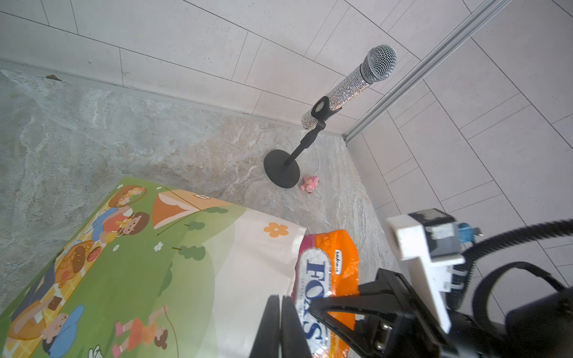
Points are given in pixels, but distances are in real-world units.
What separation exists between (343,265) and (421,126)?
0.670 m

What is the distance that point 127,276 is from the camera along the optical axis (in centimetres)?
16.2

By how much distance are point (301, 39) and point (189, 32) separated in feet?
0.838

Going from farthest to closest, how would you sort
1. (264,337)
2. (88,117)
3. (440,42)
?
(440,42) → (88,117) → (264,337)

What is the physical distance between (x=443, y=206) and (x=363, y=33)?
20.86 inches

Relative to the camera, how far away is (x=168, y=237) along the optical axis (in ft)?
0.599

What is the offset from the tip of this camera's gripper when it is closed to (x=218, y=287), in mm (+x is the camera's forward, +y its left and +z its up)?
(62, 45, -19)

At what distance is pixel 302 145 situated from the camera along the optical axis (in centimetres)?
49.2

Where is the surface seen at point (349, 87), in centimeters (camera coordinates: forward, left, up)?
(37.5, -13.6, 18.2)

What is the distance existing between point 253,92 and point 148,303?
553 mm

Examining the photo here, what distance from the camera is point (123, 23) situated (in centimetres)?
37.3

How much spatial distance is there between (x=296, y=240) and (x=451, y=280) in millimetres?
138

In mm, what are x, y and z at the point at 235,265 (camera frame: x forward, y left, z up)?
(168, 35, -59)

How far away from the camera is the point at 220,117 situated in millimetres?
550

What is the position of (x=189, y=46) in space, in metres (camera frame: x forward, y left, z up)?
(0.435, 0.192, 0.295)

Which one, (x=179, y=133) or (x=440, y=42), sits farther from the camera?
(x=440, y=42)

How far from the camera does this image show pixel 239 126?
1.873 feet

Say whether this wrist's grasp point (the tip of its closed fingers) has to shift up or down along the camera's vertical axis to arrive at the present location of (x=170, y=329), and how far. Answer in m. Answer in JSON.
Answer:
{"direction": "down", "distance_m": 0.038}

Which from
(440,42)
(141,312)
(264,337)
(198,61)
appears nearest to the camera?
(264,337)

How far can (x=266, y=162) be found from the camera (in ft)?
1.802

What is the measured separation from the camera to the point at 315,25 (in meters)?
0.465

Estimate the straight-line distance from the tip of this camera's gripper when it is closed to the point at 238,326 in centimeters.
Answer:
6.8

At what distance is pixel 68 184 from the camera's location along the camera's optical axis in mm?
325

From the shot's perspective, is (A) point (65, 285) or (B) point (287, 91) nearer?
(A) point (65, 285)

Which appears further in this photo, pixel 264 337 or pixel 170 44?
pixel 170 44

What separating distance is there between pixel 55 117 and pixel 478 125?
97.5 cm

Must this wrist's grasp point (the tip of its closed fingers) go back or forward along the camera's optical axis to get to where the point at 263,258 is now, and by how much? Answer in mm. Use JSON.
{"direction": "forward", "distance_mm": 81}
